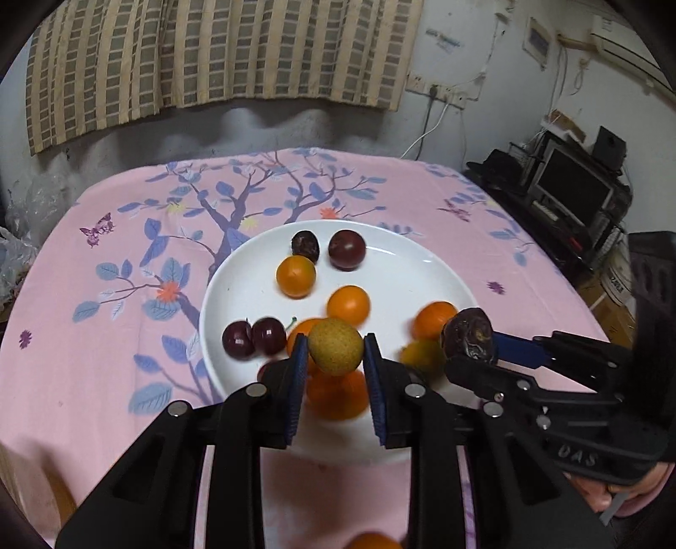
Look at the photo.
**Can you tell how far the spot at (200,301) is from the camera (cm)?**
approximately 21.9 cm

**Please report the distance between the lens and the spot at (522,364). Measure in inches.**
approximately 5.2 in

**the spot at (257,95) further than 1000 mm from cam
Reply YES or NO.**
NO

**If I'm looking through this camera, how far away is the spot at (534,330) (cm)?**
approximately 25.7 cm

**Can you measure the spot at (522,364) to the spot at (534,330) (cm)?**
approximately 18.1 cm

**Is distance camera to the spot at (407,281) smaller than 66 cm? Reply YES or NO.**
YES

